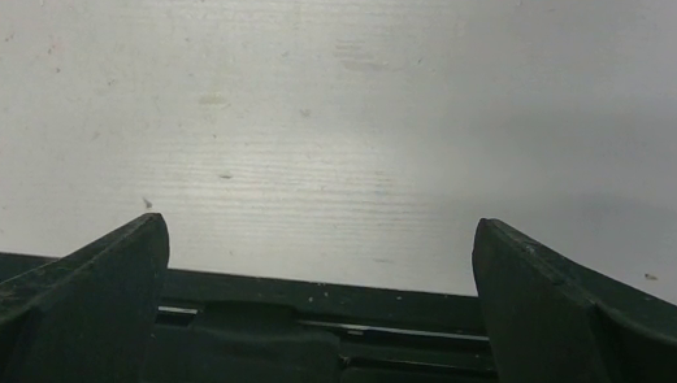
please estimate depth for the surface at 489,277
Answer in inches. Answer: I'd say 5.3 in.
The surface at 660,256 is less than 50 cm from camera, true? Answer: Yep
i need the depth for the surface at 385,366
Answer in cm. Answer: I'd estimate 31.6 cm.
